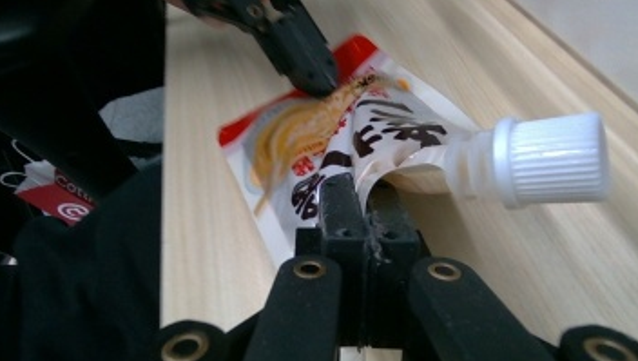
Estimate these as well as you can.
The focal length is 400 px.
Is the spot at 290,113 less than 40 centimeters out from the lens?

yep

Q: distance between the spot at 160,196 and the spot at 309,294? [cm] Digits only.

20.8

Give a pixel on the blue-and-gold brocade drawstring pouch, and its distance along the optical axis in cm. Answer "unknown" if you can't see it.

unknown

